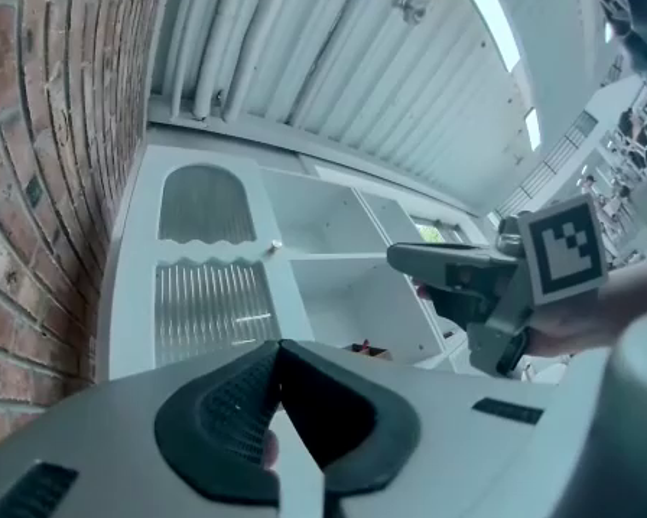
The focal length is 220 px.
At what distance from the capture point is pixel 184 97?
94.4 centimetres

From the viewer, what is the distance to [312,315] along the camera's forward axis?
0.68m

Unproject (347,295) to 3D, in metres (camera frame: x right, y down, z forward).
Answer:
(0.088, 0.131, 0.800)

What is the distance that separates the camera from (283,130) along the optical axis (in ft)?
4.45

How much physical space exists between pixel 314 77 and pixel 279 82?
25.3cm

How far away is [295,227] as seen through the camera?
874mm

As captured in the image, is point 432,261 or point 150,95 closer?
point 432,261

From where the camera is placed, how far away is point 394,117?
1762 millimetres

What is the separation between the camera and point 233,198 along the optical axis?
1.518 feet

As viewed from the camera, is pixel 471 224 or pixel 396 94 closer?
pixel 396 94

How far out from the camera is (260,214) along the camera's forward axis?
1.472 ft

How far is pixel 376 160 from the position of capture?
6.749ft

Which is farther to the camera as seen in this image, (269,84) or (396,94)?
(396,94)

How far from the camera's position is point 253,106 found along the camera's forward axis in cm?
121.9

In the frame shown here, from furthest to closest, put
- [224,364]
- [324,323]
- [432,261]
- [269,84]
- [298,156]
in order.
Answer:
1. [298,156]
2. [269,84]
3. [324,323]
4. [432,261]
5. [224,364]

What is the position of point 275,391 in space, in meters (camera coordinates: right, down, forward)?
(-0.022, 0.068, 0.100)

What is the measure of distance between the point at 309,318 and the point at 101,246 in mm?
657

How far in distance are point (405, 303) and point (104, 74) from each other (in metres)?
0.98

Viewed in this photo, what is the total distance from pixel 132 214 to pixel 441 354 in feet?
2.60

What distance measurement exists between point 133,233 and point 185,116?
3.009 feet

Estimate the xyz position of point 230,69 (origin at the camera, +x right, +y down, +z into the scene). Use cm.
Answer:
(-50.7, -112.9, 93.8)

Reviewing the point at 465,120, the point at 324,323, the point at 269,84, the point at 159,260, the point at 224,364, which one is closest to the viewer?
the point at 224,364

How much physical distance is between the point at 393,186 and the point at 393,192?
62 millimetres
